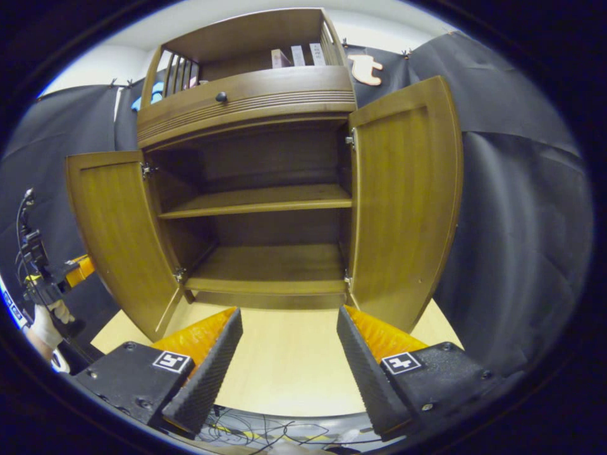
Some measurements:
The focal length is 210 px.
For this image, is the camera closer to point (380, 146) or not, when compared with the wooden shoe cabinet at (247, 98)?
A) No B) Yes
B)
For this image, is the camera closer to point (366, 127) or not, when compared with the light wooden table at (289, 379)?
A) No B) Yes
B)
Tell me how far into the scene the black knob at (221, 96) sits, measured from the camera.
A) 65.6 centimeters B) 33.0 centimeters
B)
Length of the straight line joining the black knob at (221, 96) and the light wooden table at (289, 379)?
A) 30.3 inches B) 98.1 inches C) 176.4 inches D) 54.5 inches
A)
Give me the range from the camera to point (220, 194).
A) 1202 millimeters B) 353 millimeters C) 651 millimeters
C)
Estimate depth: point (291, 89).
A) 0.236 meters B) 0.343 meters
B)
